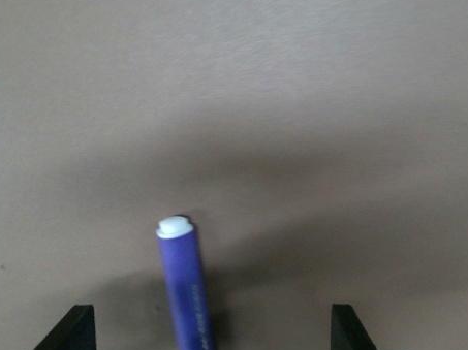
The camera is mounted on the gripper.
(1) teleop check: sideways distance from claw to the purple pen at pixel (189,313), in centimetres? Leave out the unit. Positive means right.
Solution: -1.0
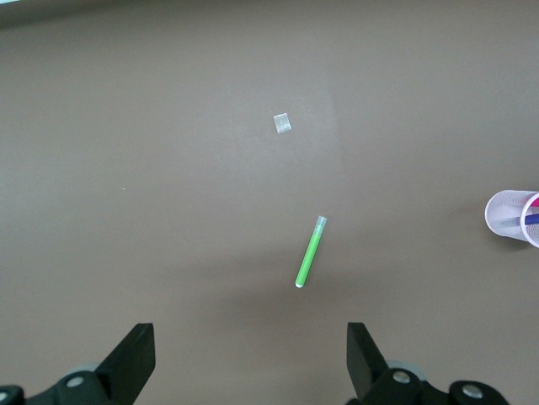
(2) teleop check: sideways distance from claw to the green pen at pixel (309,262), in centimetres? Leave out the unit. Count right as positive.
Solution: +7.5
